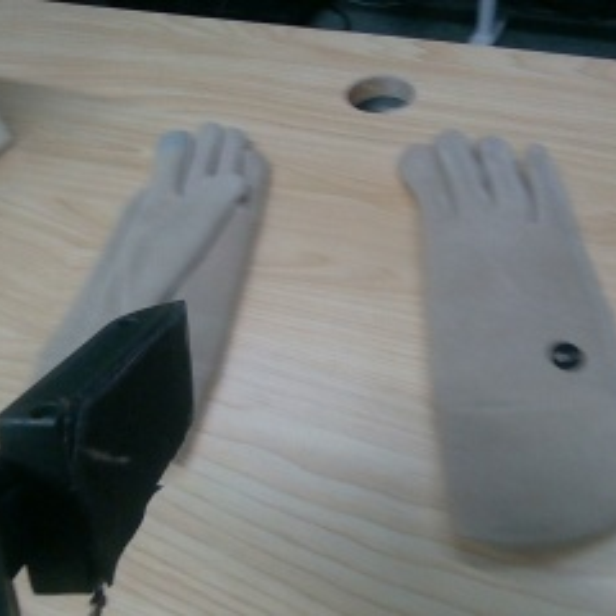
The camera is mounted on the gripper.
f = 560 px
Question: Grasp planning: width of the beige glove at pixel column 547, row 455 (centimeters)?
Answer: About 8.7 centimeters, judging by the image.

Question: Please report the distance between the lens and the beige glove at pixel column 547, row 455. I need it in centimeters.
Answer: Its depth is about 21.5 centimeters.

